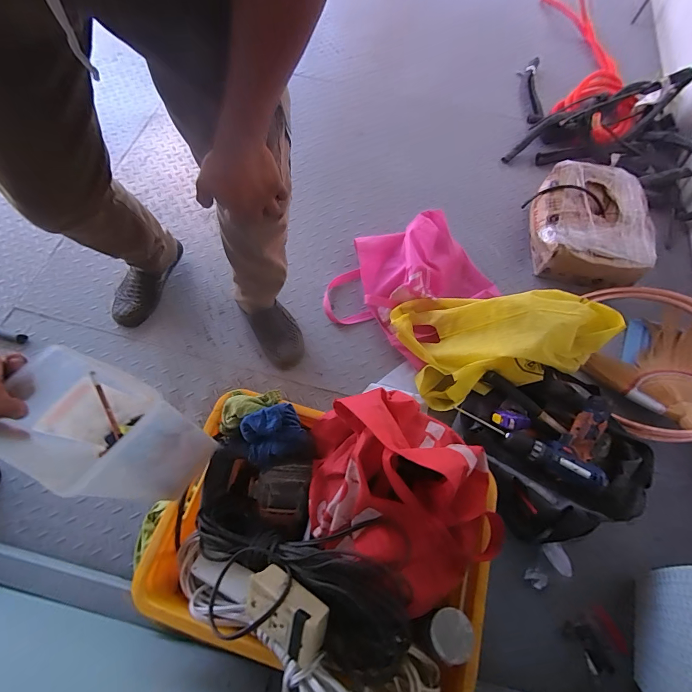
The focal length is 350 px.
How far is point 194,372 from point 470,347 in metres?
0.68

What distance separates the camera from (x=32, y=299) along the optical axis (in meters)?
0.93

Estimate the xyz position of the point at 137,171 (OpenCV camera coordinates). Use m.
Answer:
(-0.650, -0.544, 1.106)

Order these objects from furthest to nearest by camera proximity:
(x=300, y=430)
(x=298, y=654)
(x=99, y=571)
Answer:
(x=99, y=571), (x=300, y=430), (x=298, y=654)

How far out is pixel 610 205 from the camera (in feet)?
3.15

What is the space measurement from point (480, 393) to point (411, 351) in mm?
196

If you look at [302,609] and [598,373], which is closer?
[302,609]

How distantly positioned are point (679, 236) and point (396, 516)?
119.6 centimetres

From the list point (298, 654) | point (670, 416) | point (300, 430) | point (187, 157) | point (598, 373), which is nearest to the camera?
point (298, 654)

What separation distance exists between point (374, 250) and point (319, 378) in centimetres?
41.7

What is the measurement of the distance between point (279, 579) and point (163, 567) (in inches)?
8.20

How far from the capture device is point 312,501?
0.56 meters

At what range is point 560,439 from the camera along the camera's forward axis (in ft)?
2.32

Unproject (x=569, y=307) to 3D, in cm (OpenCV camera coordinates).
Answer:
(49.6, -8.6, 78.5)

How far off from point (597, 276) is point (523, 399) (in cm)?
48.2

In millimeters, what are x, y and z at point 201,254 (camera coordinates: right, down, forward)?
(-420, -266, 1028)

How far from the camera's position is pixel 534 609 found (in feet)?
2.27

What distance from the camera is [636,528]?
756 mm

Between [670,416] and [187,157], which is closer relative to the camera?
[670,416]

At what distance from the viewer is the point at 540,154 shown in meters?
1.17

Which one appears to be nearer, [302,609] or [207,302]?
[302,609]

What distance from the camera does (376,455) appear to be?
0.55m

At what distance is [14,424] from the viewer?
39.2 cm
